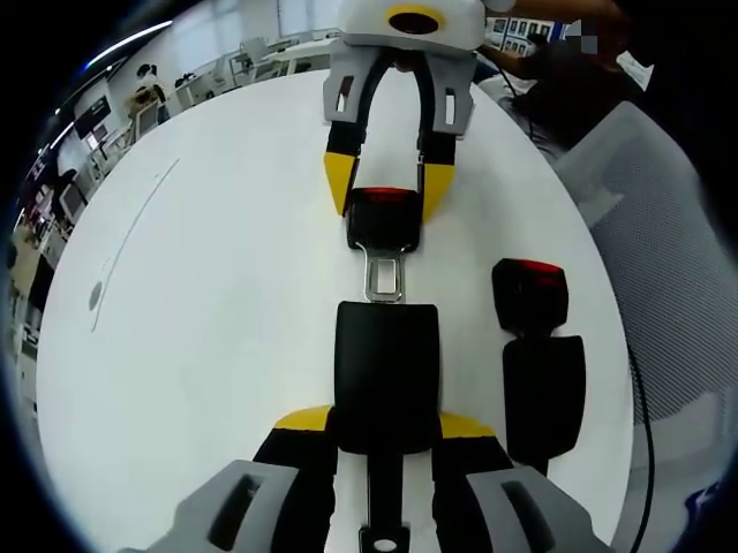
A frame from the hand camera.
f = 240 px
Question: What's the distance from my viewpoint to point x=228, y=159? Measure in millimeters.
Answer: I'd say 226 mm.

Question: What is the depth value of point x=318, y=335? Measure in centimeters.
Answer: Roughly 14.3 cm.

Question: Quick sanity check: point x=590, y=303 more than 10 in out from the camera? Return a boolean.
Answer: false

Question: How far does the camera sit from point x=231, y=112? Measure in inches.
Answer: Around 12.2 in.

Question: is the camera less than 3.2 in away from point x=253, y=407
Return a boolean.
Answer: false

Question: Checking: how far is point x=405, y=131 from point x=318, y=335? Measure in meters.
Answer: About 0.252 m.

